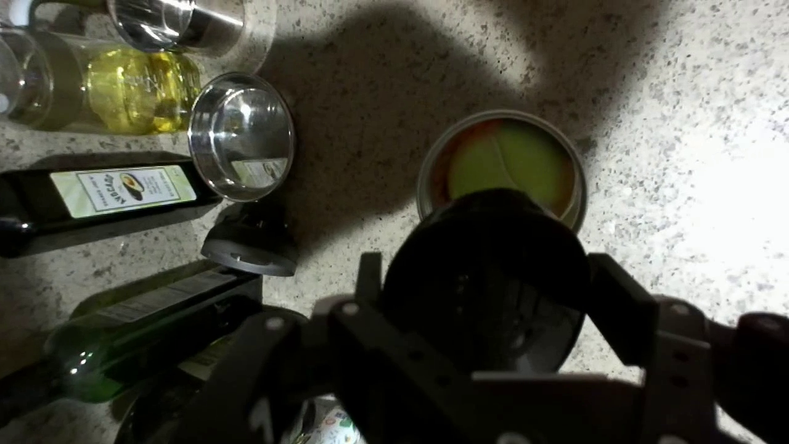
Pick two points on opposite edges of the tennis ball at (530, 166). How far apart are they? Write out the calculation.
Real size ≈ 5.8 cm
Opposite edges: (452, 154), (574, 174)
Apparent size = √((574 − 452)² + (174 − 154)²) = 124 px
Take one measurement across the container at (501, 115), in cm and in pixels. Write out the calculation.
Real size ≈ 7.3 cm
Opposite edges: (423, 161), (584, 174)
Apparent size = √((584 − 423)² + (174 − 161)²) = 162 px
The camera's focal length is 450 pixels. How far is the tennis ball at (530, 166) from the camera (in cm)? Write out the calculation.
Depth = focal length × real size / apparent size = 450 × 5.8 / 124 = 21.0 cm
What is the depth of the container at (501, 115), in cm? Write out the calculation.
Depth = focal length × real size / apparent size = 450 × 7.3 / 162 = 20.3 cm
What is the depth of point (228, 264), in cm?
48.2
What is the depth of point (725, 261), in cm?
36.3
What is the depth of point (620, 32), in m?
0.362
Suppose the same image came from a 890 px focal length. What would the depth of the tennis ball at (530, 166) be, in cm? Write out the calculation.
Depth = focal length × real size / apparent size = 890 × 5.8 / 124 = 41.6 cm
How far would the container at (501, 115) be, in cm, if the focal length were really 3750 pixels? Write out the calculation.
Depth = focal length × real size / apparent size = 3750 × 7.3 / 162 = 169.0 cm
